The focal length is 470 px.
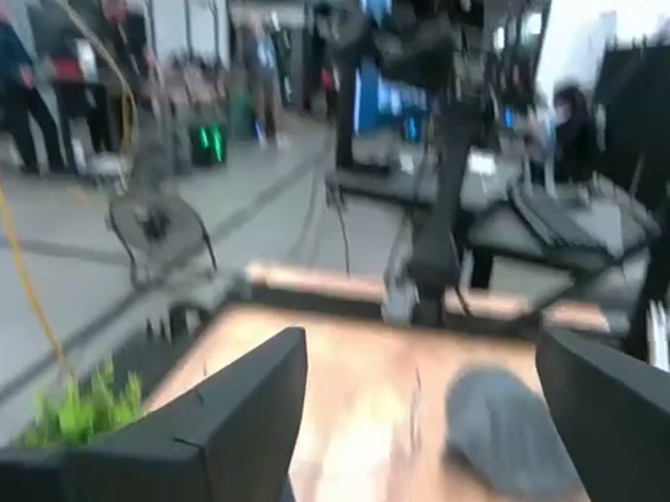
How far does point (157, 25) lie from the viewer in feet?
16.574

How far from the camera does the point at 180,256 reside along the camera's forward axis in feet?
9.606

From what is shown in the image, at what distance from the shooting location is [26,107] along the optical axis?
14.971 ft

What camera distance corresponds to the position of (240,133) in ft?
20.020

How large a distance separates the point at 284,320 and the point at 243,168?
5.223 meters

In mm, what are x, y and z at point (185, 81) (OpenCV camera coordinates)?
(-1665, -1905, 5444)

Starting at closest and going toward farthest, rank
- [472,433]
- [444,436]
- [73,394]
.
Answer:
1. [73,394]
2. [472,433]
3. [444,436]

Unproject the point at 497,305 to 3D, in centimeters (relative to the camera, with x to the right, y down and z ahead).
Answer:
(32.3, 11.0, 90.9)

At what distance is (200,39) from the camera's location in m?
5.391

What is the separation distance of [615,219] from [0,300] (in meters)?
2.942

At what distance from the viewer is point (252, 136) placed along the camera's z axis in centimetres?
617.3

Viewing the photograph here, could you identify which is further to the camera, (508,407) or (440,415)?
(440,415)

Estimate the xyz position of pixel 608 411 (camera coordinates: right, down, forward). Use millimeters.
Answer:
(45, 27, 73)

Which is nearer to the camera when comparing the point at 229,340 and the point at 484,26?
the point at 484,26

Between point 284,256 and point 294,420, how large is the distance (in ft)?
10.893

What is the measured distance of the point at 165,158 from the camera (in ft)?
17.742

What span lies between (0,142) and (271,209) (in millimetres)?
2841

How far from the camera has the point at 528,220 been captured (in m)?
1.203

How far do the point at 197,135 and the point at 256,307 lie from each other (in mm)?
5184

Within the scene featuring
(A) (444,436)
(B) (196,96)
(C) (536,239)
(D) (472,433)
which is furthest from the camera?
(B) (196,96)

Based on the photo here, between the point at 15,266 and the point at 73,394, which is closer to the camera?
the point at 73,394

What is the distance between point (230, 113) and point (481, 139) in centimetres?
560.7

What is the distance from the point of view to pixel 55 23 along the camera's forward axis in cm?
436.5
